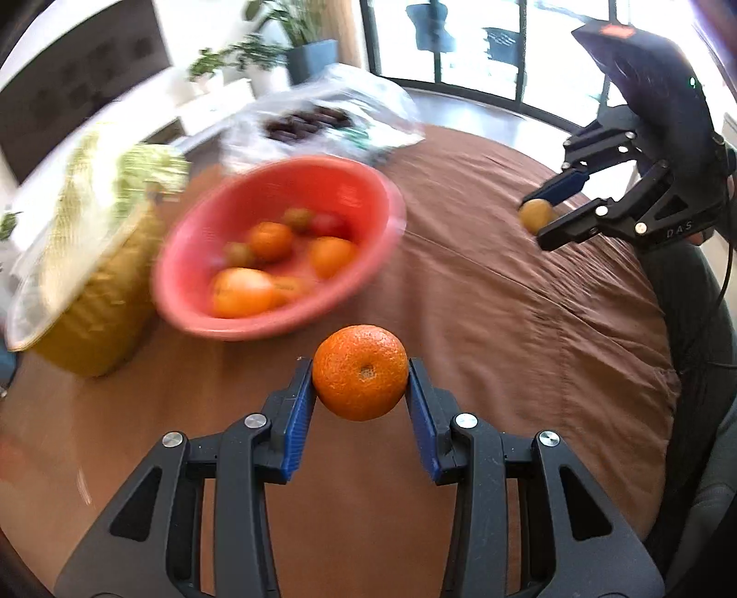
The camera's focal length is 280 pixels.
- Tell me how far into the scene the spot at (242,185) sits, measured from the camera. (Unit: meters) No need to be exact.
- 0.25 m.
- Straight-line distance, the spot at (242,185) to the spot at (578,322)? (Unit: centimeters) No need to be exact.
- 33 cm.
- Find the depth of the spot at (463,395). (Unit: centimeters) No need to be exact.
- 16 cm.
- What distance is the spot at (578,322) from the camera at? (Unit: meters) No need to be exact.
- 0.18 m.
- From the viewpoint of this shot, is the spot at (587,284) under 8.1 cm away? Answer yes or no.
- No.
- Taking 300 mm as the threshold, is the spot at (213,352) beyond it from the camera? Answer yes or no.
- No.
